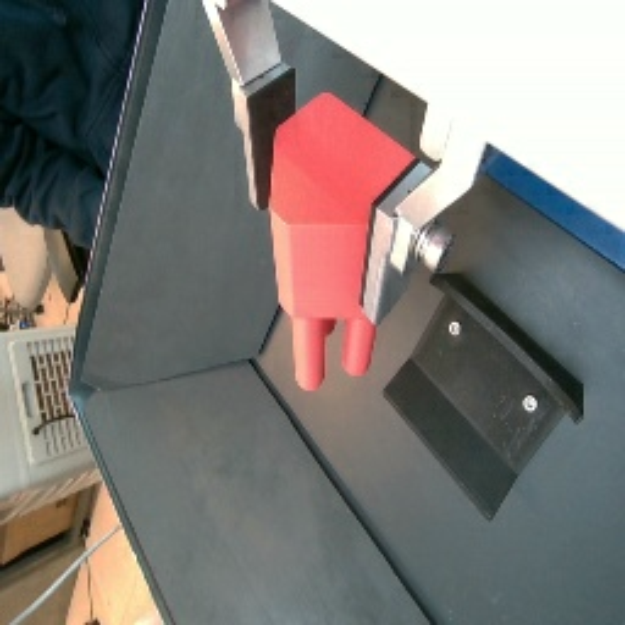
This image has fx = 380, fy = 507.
What's the camera depth reading for the point at (316,235) (meters)?
approx. 0.120 metres
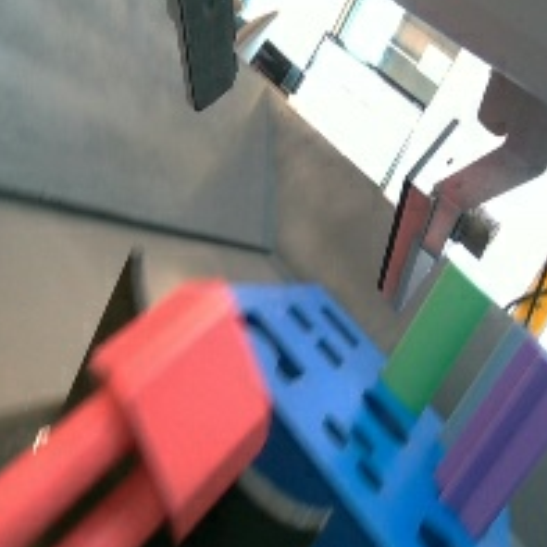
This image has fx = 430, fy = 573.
What's the camera depth reading for the point at (20,129) (meters)?
approx. 0.315 metres
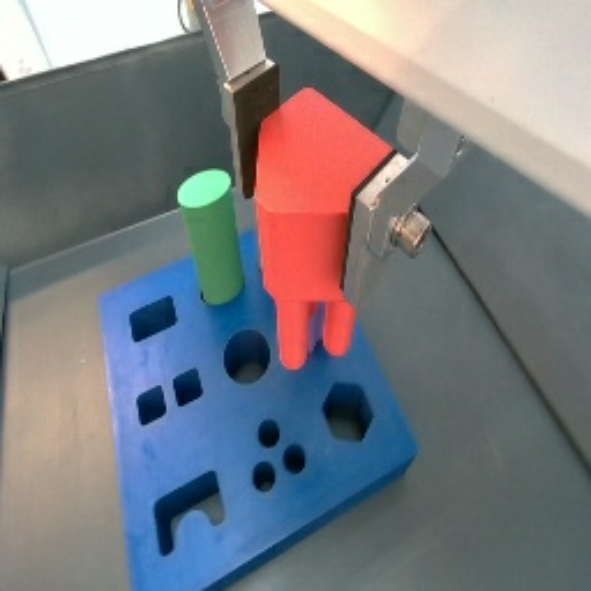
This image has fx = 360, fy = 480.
What's the camera depth reading for the point at (229,506) (meters)?
approx. 0.274 metres
